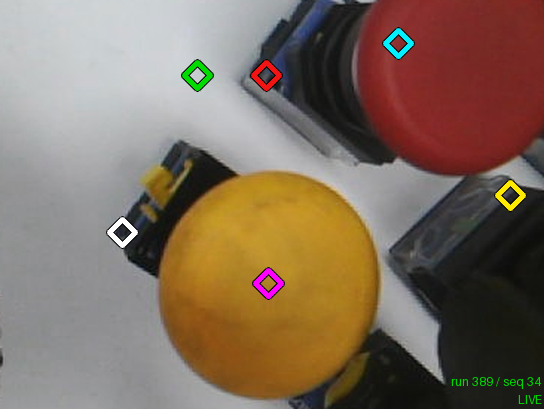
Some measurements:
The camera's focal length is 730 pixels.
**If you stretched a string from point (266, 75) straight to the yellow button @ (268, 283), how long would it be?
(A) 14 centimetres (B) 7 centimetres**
B

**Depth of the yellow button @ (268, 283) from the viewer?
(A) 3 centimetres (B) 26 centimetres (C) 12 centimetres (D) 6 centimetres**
C

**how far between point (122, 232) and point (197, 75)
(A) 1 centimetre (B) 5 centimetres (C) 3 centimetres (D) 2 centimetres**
B

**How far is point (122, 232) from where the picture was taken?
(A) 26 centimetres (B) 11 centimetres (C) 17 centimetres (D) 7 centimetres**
C

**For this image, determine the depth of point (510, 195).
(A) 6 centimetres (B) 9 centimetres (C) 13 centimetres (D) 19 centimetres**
D

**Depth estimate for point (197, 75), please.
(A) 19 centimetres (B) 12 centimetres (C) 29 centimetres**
A

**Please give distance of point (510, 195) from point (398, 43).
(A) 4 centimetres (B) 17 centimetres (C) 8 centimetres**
C

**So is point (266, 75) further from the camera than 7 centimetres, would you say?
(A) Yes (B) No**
A

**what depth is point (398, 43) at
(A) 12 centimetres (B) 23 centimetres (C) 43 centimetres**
A

